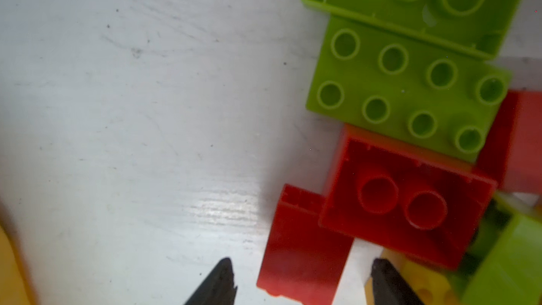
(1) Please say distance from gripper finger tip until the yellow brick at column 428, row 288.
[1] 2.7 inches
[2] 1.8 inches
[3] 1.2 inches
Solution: 2
